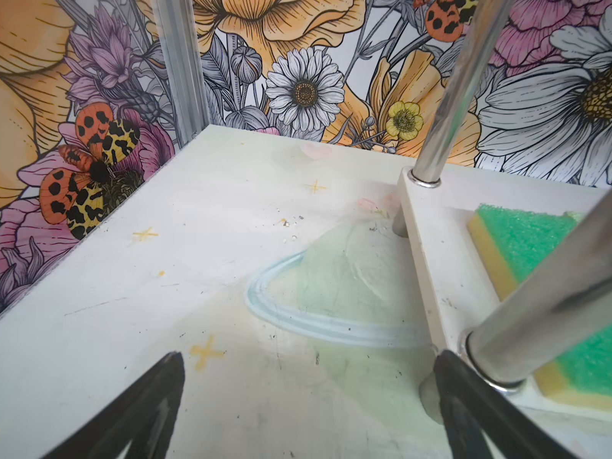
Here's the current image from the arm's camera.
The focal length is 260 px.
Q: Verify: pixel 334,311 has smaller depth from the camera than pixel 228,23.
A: Yep.
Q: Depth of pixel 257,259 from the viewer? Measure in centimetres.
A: About 24.5 centimetres.
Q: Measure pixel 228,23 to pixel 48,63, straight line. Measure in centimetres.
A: About 23.4 centimetres.
